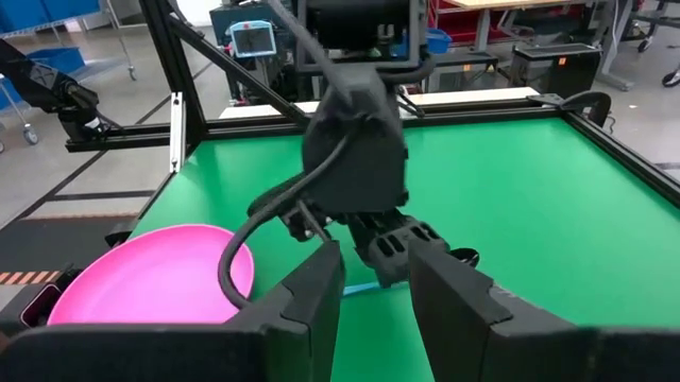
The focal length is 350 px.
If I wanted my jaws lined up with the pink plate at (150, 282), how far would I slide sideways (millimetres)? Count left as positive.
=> 227
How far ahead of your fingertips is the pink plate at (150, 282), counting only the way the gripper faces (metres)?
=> 0.229
